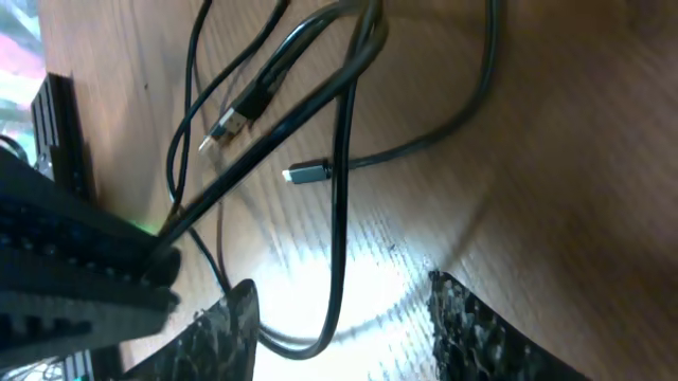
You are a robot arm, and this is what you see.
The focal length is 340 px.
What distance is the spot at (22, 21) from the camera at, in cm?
Close to 64.6 cm.

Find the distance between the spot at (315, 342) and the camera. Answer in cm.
Maybe 17.1 cm.

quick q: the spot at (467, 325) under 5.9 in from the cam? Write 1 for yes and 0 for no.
1

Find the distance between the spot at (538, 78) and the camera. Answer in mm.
The depth is 130 mm.

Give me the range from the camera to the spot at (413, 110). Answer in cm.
Estimated at 15.8 cm.

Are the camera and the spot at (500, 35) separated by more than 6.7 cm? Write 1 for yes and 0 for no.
1

